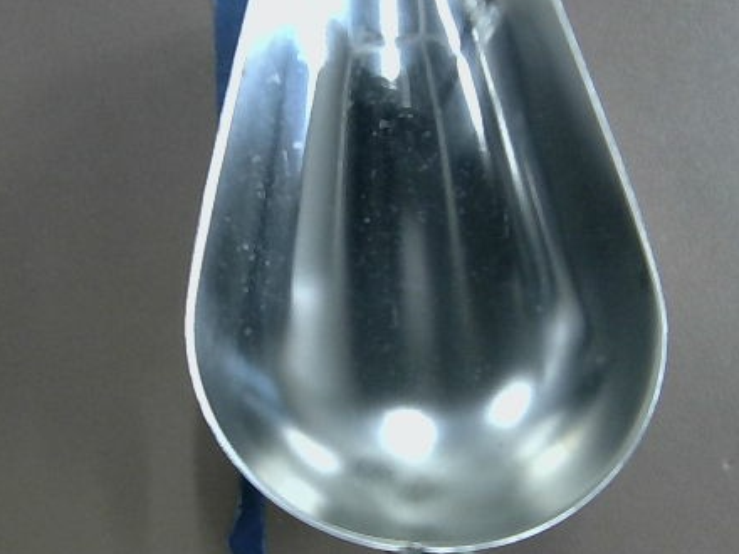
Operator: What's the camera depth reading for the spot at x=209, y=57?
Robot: 0.213 metres
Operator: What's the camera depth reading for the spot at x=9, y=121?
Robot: 0.208 metres
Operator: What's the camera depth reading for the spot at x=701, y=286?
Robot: 0.209 metres
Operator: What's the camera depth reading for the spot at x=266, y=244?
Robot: 0.185 metres
